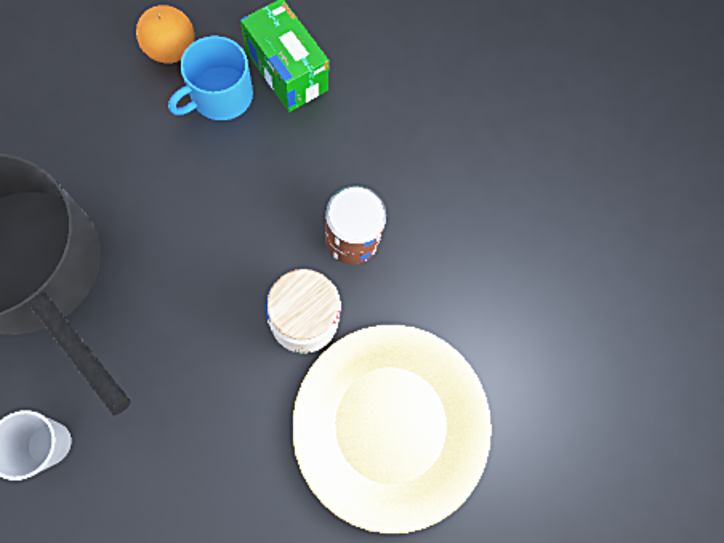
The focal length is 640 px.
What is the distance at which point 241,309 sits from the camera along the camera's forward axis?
84.8cm

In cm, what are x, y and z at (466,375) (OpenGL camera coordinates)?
(13.5, -13.2, -82.6)

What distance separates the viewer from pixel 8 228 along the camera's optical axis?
2.788 ft

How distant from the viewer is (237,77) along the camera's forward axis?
926mm

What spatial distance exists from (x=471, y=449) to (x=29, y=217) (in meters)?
0.650

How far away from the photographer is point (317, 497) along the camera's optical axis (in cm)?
77.6

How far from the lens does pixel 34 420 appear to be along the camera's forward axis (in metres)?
0.762

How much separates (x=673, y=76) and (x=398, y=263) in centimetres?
54.1

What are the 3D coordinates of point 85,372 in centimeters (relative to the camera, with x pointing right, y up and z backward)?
(-29.0, -10.5, -68.6)

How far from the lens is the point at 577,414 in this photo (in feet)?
2.771

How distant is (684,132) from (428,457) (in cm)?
62.1

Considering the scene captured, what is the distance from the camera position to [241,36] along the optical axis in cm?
94.8

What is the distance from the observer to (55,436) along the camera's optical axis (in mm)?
723

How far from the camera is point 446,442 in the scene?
2.691 ft

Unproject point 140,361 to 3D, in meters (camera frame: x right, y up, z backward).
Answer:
(-0.280, -0.113, -0.824)

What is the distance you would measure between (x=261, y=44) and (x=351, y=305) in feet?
1.229
